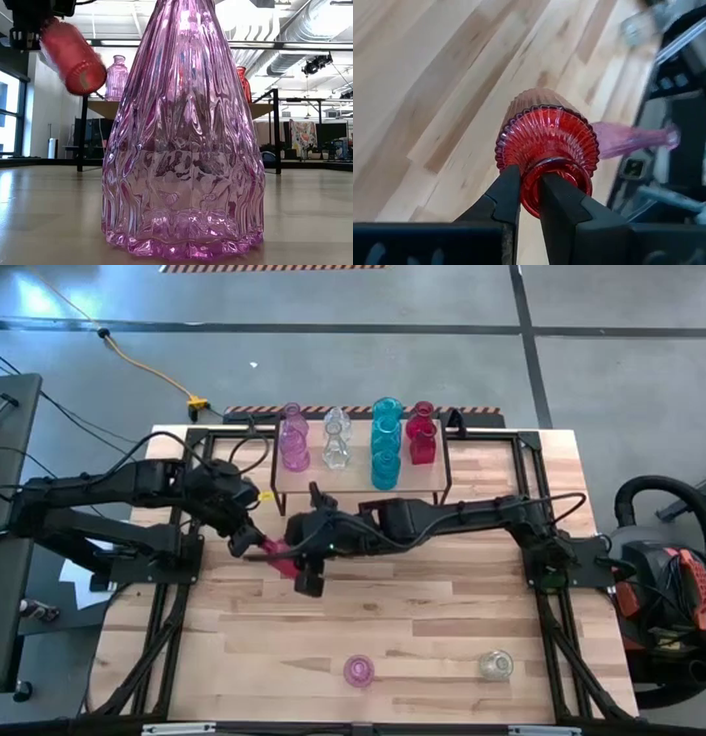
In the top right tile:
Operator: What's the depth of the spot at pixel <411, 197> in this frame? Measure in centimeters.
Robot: 27.0 centimeters.
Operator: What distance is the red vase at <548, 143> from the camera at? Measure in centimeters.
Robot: 11.3 centimeters.
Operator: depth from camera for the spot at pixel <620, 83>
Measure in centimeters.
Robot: 54.6 centimeters.
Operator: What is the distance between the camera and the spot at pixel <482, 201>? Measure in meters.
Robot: 0.069 meters.
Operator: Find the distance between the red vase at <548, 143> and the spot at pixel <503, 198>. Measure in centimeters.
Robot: 4.6 centimeters.
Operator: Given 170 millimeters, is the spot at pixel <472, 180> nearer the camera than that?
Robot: No.
